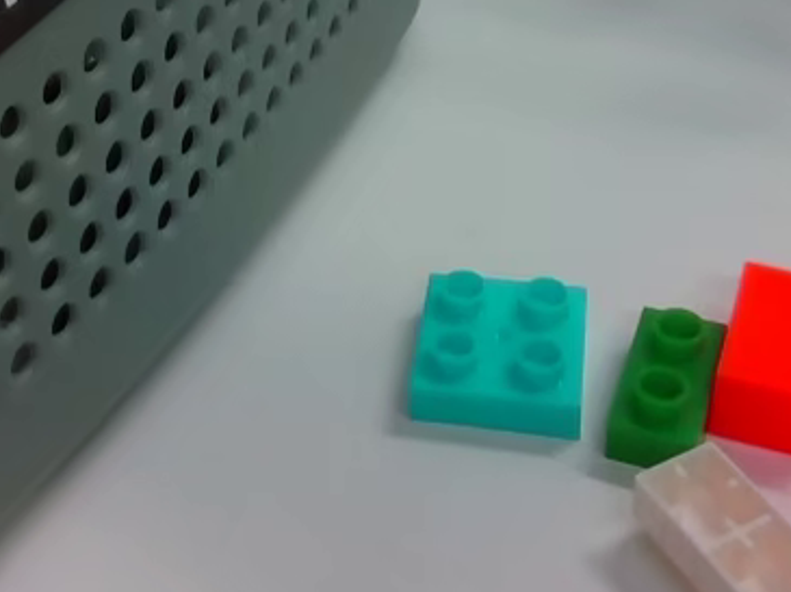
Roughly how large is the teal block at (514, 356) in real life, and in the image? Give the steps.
Actual size ≈ 3.1 cm
Edge pixels: (415, 346), (584, 363)
Apparent size = √((584 − 415)² + (363 − 346)²) = 170 px
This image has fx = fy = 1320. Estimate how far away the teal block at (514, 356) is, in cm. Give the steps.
Distance = focal length × actual size / apparent size = 1320 × 3.1 / 170 = 24.1 cm
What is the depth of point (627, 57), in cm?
34.4
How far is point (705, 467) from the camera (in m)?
0.220
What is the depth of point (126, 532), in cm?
23.6
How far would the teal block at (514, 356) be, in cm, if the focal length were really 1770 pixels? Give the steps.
Distance = focal length × actual size / apparent size = 1770 × 3.1 / 170 = 32.3 cm
